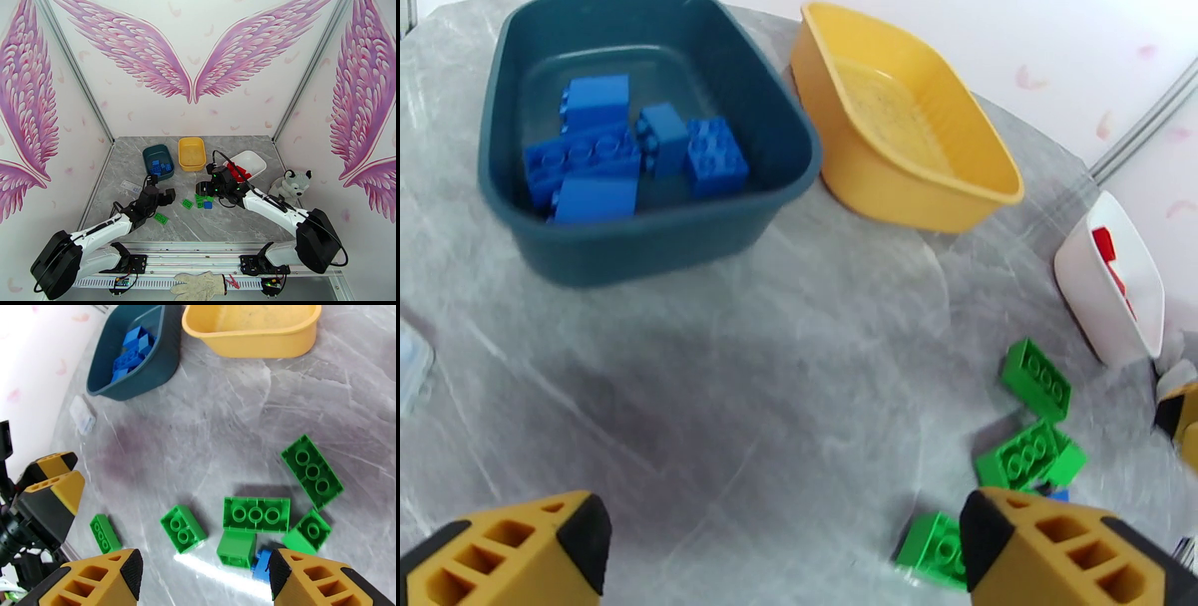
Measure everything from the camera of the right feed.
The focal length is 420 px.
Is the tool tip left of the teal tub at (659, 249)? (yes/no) No
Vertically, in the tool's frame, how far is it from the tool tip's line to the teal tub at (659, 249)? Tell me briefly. Estimate: 3 centimeters up.
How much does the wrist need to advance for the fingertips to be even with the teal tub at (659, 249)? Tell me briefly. About 10 centimeters.
